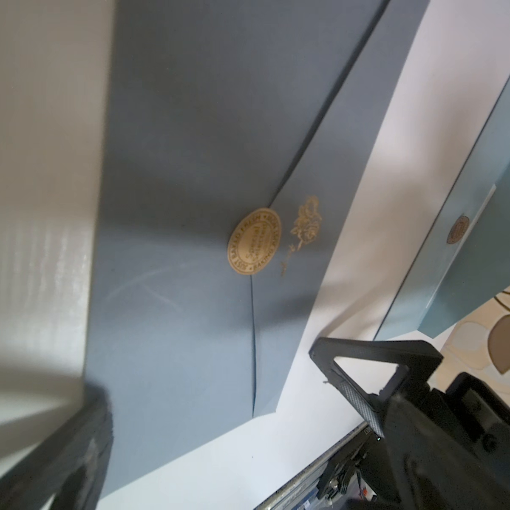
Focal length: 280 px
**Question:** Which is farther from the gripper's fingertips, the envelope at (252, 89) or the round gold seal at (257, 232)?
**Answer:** the envelope

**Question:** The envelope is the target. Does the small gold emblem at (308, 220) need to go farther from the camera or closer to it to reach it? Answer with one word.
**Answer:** closer

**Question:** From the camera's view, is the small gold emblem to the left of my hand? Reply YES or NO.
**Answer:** NO

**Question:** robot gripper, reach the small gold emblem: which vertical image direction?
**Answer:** up

